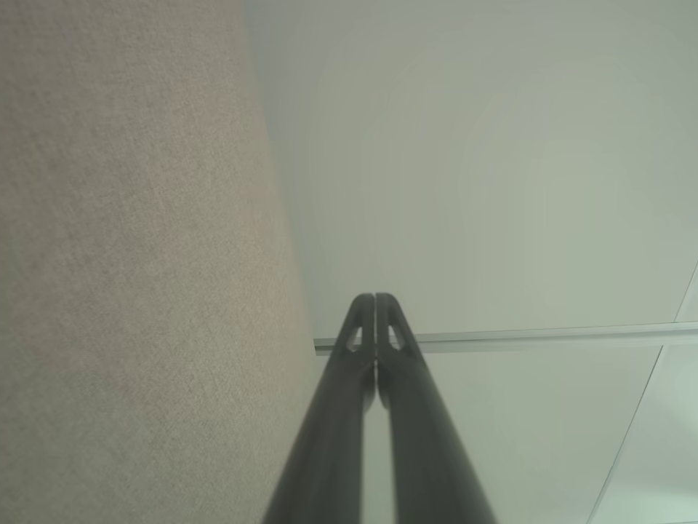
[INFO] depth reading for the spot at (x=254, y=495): 31.3cm
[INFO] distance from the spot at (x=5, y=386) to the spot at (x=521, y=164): 59.6cm
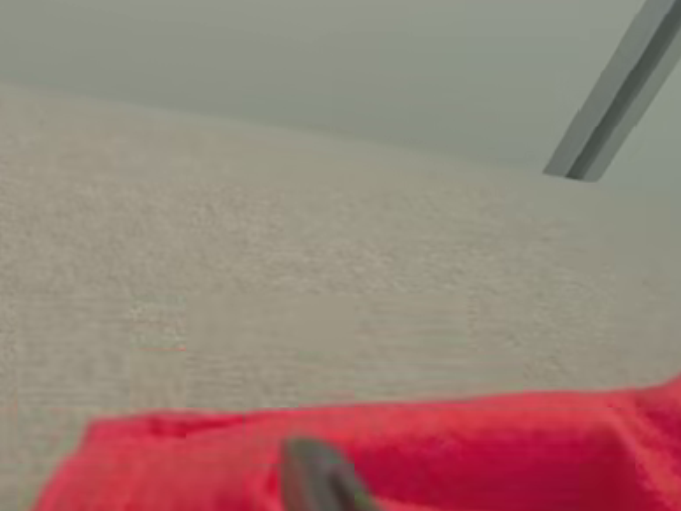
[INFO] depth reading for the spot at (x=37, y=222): 24.9cm
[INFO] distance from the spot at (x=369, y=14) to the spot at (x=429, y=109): 8.1cm
